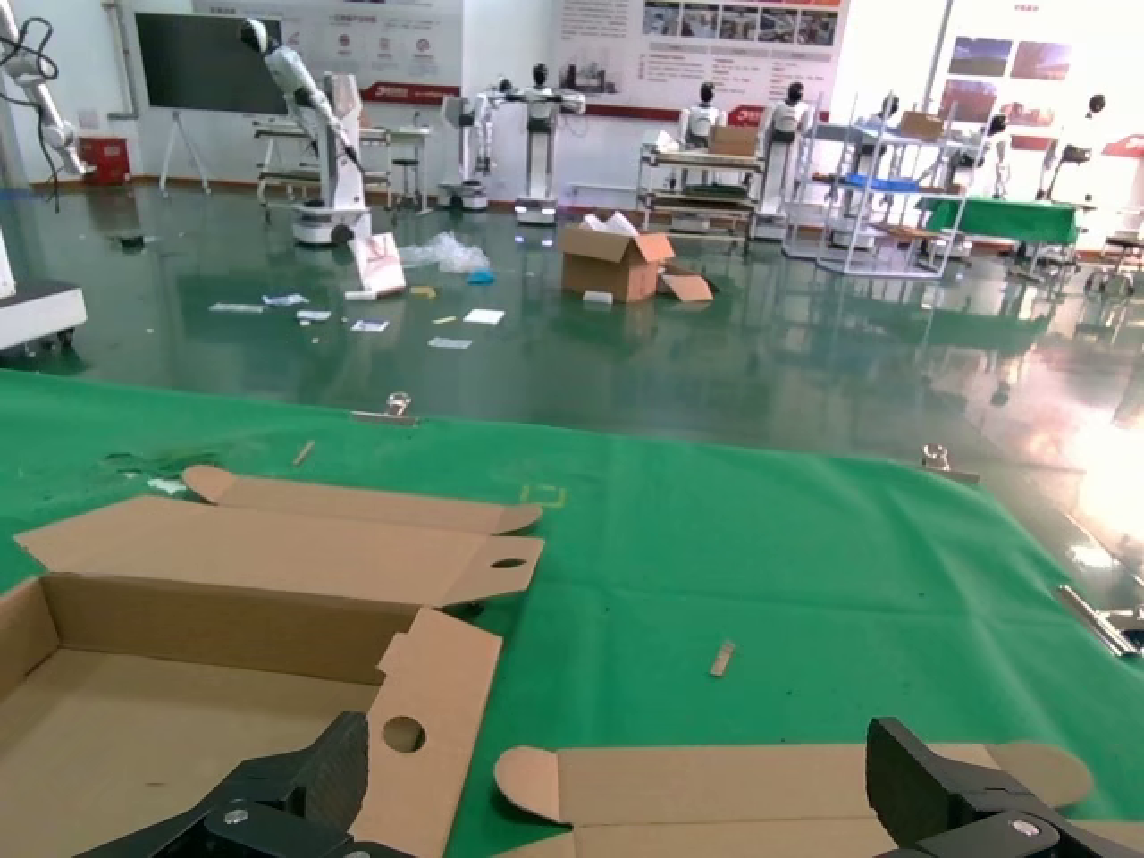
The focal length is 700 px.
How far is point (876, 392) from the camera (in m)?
3.087
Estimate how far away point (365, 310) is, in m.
3.699
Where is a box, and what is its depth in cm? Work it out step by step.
Location: (610, 263)
Edge pixels: (564, 261), (656, 269)
Apparent size = sqrt((656 - 564)^2 + (269 - 261)^2) = 92 px
Actual size: about 55.8 cm
Distance = focal length * actual size / apparent size = 700 * 55.8 / 92 = 424.6 cm
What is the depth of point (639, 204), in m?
5.498
